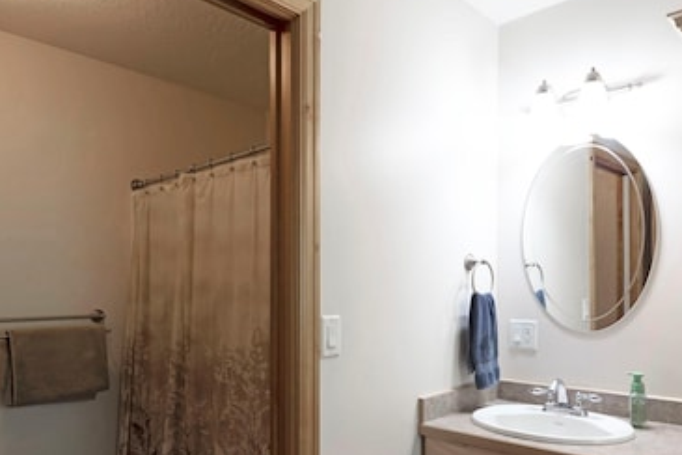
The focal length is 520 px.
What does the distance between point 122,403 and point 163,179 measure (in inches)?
46.3

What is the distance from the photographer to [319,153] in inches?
61.6

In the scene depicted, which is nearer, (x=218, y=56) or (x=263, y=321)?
(x=263, y=321)

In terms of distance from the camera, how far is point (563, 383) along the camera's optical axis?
200cm

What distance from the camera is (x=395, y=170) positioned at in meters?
1.84

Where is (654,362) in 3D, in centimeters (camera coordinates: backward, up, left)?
(-184, -50, -116)

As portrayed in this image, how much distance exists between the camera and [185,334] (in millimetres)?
2386

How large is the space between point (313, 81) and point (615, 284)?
1374 millimetres

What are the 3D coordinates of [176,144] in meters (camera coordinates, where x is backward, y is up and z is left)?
(-3.05, 0.46, 0.94)

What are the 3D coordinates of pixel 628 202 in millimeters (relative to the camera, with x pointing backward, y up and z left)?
(-1978, 90, -1104)

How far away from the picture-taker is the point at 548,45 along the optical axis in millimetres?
2262

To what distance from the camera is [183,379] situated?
235 centimetres

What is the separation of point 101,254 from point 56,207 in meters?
0.31

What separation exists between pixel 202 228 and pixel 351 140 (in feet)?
3.19

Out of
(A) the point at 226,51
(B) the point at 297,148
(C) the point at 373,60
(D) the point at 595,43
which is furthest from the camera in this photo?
(A) the point at 226,51

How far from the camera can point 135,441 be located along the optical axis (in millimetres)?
2568

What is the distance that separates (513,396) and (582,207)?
0.84 metres

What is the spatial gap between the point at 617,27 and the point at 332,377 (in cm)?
174

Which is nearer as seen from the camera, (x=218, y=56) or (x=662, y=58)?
(x=662, y=58)

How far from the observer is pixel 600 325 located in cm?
198

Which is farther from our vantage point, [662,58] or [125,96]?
[125,96]

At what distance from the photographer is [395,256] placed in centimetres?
182

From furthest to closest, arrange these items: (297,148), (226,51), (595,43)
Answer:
(226,51) > (595,43) > (297,148)
